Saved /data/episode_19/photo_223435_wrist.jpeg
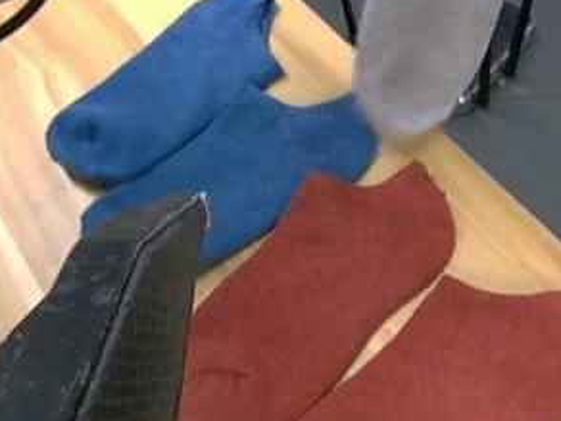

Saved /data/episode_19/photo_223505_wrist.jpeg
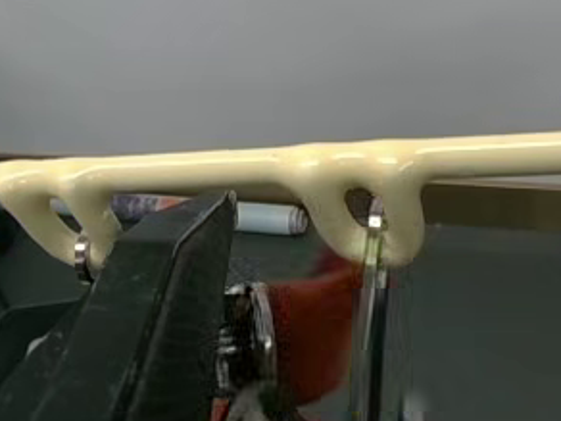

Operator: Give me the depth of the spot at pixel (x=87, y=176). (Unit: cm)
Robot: 11.3
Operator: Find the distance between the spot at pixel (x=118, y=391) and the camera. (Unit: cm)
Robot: 6.6
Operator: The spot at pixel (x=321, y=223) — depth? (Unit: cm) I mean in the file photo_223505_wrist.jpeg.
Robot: 10.5
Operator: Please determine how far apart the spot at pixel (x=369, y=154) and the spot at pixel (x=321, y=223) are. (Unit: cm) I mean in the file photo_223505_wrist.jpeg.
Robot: 1.2
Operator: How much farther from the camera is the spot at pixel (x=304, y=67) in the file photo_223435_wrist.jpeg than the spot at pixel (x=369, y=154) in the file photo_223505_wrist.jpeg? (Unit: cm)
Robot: 38.7
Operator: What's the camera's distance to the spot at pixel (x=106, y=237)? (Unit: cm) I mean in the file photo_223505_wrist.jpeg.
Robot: 11.6
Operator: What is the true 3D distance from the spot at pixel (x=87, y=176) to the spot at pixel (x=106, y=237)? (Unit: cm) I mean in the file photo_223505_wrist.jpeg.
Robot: 1.0
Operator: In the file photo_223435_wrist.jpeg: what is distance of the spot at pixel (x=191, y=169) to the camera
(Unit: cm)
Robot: 46.4
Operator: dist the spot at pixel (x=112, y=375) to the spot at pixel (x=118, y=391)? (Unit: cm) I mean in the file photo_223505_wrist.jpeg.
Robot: 0.2
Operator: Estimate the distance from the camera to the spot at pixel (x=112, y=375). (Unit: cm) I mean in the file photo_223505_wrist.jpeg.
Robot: 6.7
